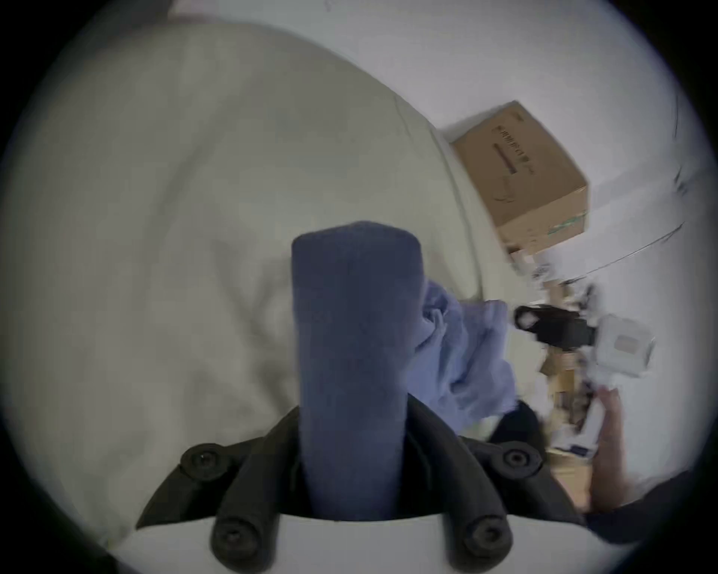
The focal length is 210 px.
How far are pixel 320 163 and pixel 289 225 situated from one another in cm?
10.0

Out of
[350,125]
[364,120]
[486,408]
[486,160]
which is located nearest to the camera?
[486,408]

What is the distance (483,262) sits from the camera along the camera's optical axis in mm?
457

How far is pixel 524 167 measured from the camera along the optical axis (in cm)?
64.0

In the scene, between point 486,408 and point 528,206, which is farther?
point 528,206

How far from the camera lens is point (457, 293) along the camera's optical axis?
12.19 inches

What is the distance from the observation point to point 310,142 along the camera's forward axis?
0.209m

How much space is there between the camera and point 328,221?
0.628 feet

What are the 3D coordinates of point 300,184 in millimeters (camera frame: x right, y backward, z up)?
(-56, -184, 100)

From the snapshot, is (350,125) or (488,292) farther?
(488,292)

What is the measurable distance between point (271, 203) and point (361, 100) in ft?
1.385

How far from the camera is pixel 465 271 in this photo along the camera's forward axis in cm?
35.8

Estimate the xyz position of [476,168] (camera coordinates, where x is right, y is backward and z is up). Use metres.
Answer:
(0.574, -0.833, 0.586)

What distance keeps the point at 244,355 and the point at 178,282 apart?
0.206 ft

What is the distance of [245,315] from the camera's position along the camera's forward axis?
125mm

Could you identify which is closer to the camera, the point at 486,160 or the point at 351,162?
the point at 351,162

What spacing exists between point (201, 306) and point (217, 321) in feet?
0.047

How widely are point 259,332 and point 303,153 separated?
191 mm

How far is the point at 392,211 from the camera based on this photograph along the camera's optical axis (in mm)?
266

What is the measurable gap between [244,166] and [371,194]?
6.05 inches

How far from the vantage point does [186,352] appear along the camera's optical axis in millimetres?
95

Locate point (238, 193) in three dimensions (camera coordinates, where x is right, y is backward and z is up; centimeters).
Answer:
(-9.6, -14.1, 7.6)

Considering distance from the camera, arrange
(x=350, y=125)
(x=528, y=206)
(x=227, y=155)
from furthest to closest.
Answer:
(x=528, y=206)
(x=350, y=125)
(x=227, y=155)
